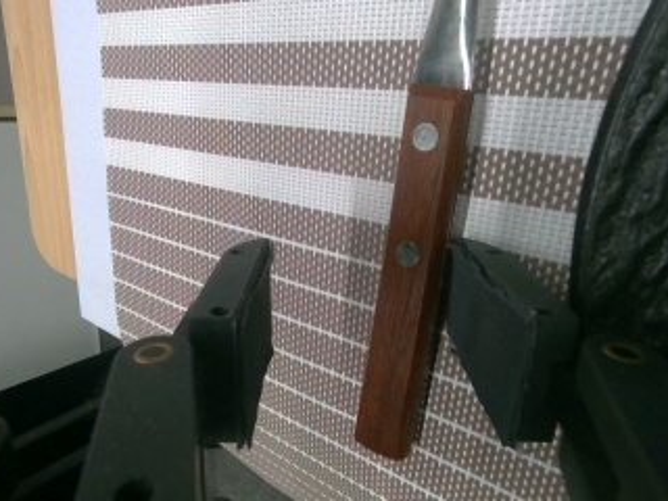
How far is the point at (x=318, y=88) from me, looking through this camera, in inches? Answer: 4.9 in
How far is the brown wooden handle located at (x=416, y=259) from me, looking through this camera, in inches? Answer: 4.2 in
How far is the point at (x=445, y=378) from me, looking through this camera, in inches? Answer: 4.8 in
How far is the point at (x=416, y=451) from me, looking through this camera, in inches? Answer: 5.2 in
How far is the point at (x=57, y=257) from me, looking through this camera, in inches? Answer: 10.7 in
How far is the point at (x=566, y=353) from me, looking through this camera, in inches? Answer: 2.7 in
